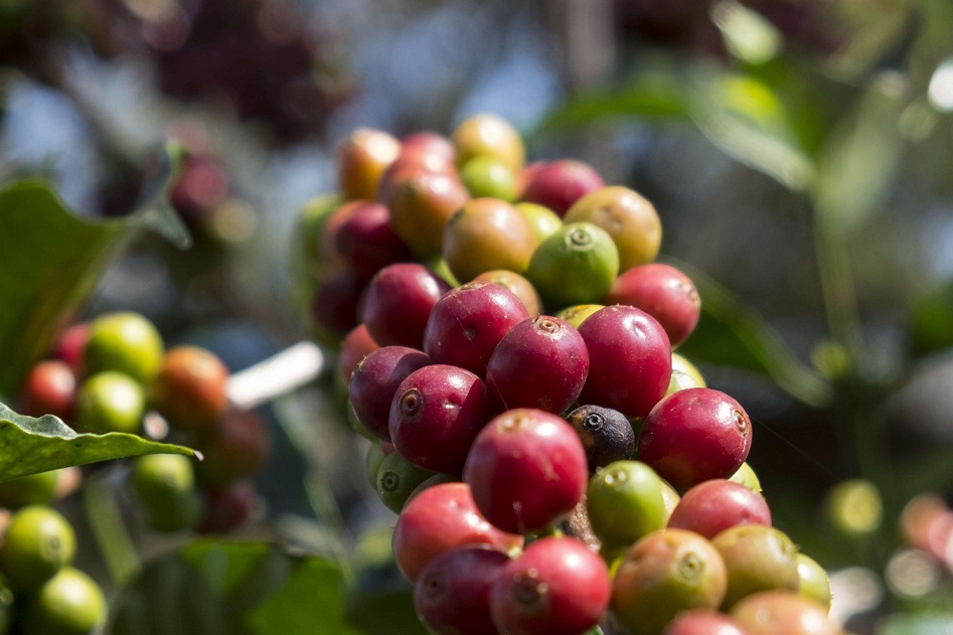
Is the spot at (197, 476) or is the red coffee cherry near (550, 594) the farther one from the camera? The spot at (197, 476).
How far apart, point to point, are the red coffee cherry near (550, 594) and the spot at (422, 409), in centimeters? Approx. 4 cm.
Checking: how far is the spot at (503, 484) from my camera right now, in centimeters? Approx. 28 cm.
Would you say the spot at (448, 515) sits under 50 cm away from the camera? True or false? True.
